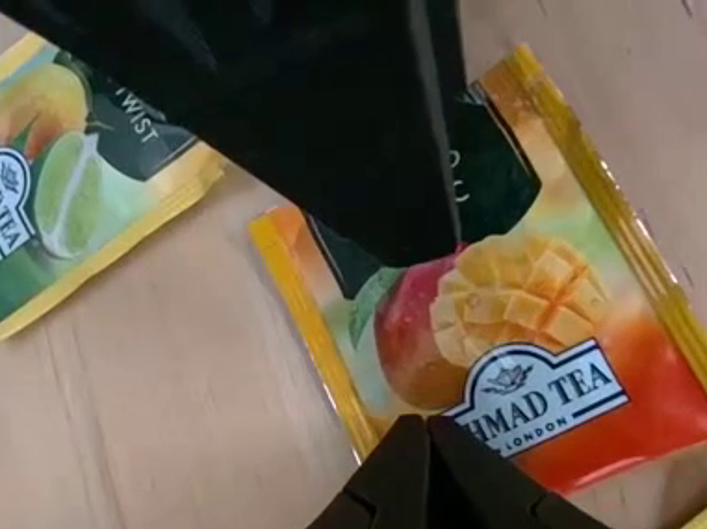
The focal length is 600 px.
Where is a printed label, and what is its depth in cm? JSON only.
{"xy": [524, 401], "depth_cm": 10.1}
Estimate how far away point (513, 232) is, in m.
0.105
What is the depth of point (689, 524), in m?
0.092
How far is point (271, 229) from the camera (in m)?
0.117
